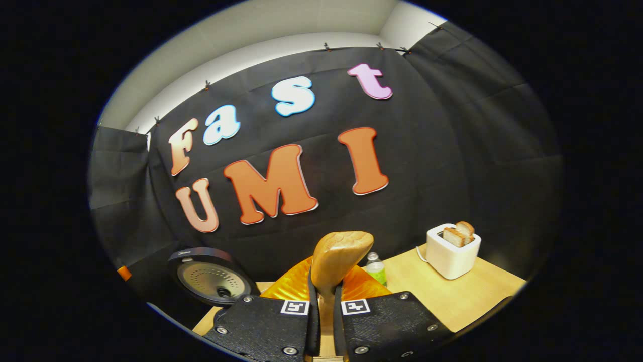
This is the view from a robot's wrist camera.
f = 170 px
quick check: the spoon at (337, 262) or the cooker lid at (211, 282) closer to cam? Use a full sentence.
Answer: Out of the spoon at (337, 262) and the cooker lid at (211, 282), closest to the camera is the spoon.
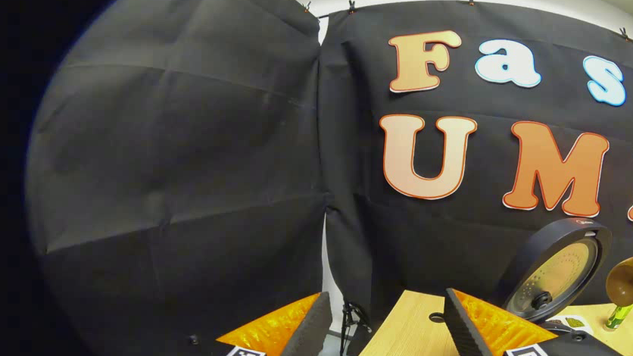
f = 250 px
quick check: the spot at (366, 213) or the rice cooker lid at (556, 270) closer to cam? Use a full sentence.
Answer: Out of the spot at (366, 213) and the rice cooker lid at (556, 270), closest to the camera is the rice cooker lid at (556, 270).
